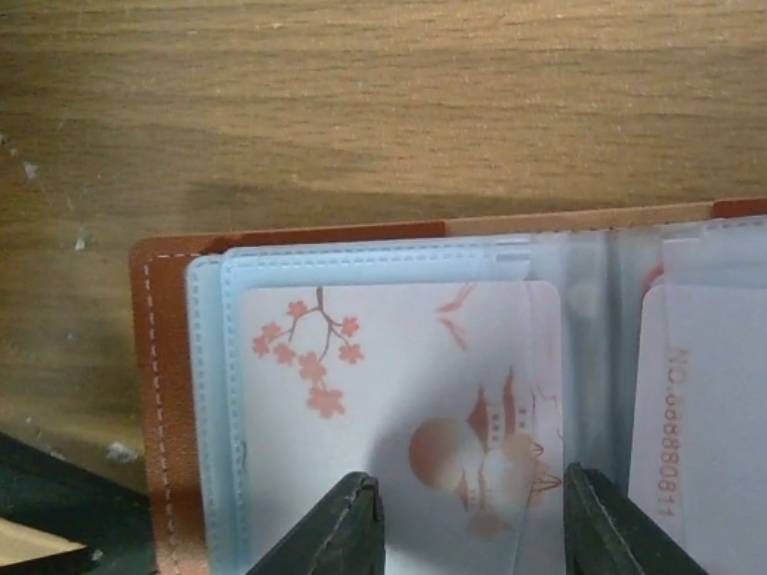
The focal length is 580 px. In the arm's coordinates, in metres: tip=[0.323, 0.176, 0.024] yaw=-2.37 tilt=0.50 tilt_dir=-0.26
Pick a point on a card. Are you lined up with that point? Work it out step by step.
Card: pixel (420, 385)
Where the gripper would land: (473, 504)
Gap right in the image ≈ -0.008 m
Gap up in the image ≈ 0.020 m
Image right, in the arm's axes = (cos(yaw), sin(yaw)) = (cos(-2.37), sin(-2.37)) = (-0.717, -0.697)
Image up, in the arm's axes = (-sin(yaw), cos(yaw)) = (0.697, -0.717)
Move = gap right × image right + gap up × image up = -0.008 × (-0.717, -0.697) + 0.020 × (0.697, -0.717) = (0.020, -0.009) m
New position = tip + move = (0.323, 0.176) + (0.020, -0.009) = (0.343, 0.167) m
Length of the move = √(0.020² + (-0.009)²) = 0.022 m
Lined up (within 0.02 m)? 0.022 ≥ 0.02, so no
